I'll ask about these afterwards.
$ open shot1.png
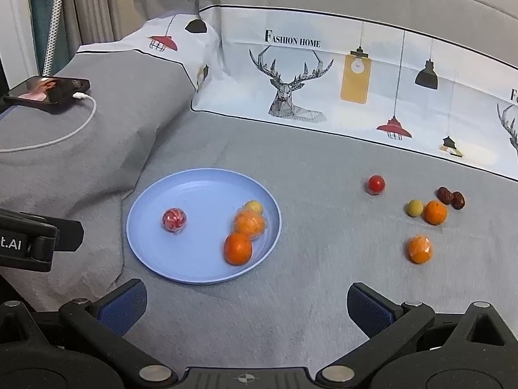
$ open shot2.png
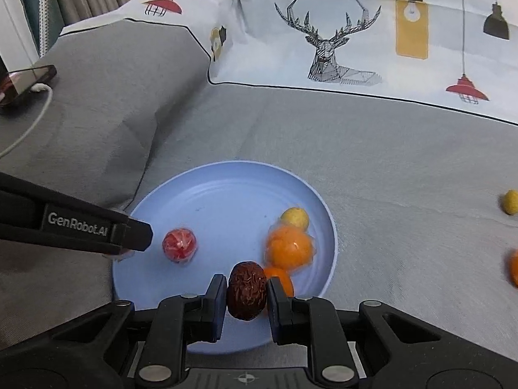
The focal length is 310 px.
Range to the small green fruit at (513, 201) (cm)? Its depth is about 24.6 centimetres.
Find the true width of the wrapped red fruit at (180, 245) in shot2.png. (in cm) 3.1 centimetres
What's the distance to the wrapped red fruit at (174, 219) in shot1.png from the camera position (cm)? The camera is 38.7 centimetres from the wrapped red fruit at (174, 219) in shot1.png.
